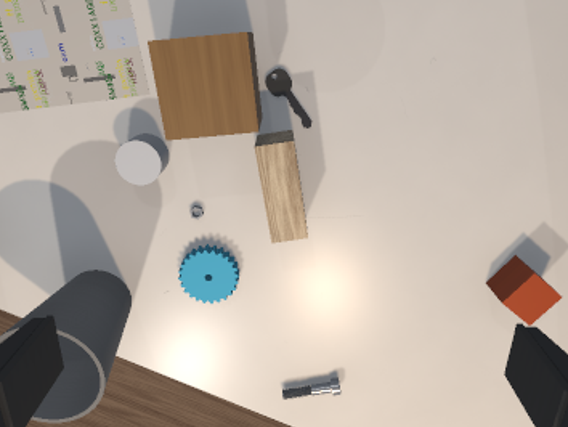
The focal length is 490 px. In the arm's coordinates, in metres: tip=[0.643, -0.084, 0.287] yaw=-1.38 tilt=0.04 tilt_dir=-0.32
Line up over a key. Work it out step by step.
Key: pixel (283, 89)
Where the gripper would land: (284, 117)
Error right in the picture ≈ -0.001 m
Error up in the picture ≈ 0.022 m
Picture right, in the arm's axes = (cos(yaw), sin(yaw)) = (cos(-1.38), sin(-1.38)) = (0.190, -0.982)
Picture up, in the arm's axes = (-sin(yaw), cos(yaw)) = (0.982, 0.190)
Move = error right × picture right + error up × picture up = -0.001 × (0.190, -0.982) + 0.022 × (0.982, 0.190) = (0.021, 0.005) m
New position = tip + move = (0.643, -0.084) + (0.021, 0.005) = (0.664, -0.079) m
Length of the move = √(0.021² + 0.005²) = 0.022 m
Lined up to begin with (within 0.02 m)? 0.022 ≥ 0.02, so no
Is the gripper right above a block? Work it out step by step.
Block: pixel (281, 185)
Where the gripper would land: (284, 117)
Error right in the picture ≈ -0.002 m
Error up in the picture ≈ -0.041 m
Picture right, in the arm's axes = (cos(yaw), sin(yaw)) = (cos(-1.38), sin(-1.38)) = (0.190, -0.982)
Picture up, in the arm's axes = (-sin(yaw), cos(yaw)) = (0.982, 0.190)
Move = error right × picture right + error up × picture up = -0.002 × (0.190, -0.982) + (-0.041) × (0.982, 0.190) = (-0.041, -0.006) m
New position = tip + move = (0.643, -0.084) + (-0.041, -0.006) = (0.602, -0.090) m
Length of the move = √((-0.041)² + (-0.006)²) = 0.041 m
Lined up (within 0.02 m)? 0.041 ≥ 0.02, so no
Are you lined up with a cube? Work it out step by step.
Cube: pixel (207, 85)
Where the gripper would land: (284, 117)
Error right in the picture ≈ -0.049 m
Error up in the picture ≈ 0.028 m
Picture right, in the arm's axes = (cos(yaw), sin(yaw)) = (cos(-1.38), sin(-1.38)) = (0.190, -0.982)
Picture up, in the arm's axes = (-sin(yaw), cos(yaw)) = (0.982, 0.190)
Move = error right × picture right + error up × picture up = -0.049 × (0.190, -0.982) + 0.028 × (0.982, 0.190) = (0.018, 0.053) m
New position = tip + move = (0.643, -0.084) + (0.018, 0.053) = (0.661, -0.031) m
Length of the move = √(0.018² + 0.053²) = 0.056 m
Lined up (within 0.02 m)? 0.056 ≥ 0.02, so no
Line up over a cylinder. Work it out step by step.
Cylinder: pixel (142, 159)
Where the gripper would land: (284, 117)
Error right in the picture ≈ -0.103 m
Error up in the picture ≈ -0.029 m
Picture right, in the arm's axes = (cos(yaw), sin(yaw)) = (cos(-1.38), sin(-1.38)) = (0.190, -0.982)
Picture up, in the arm's axes = (-sin(yaw), cos(yaw)) = (0.982, 0.190)
Move = error right × picture right + error up × picture up = -0.103 × (0.190, -0.982) + (-0.029) × (0.982, 0.190) = (-0.048, 0.096) m
New position = tip + move = (0.643, -0.084) + (-0.048, 0.096) = (0.595, 0.012) m
Length of the move = √((-0.048)² + 0.096²) = 0.107 m
Lined up to begin with (within 0.02 m)? 0.107 ≥ 0.02, so no
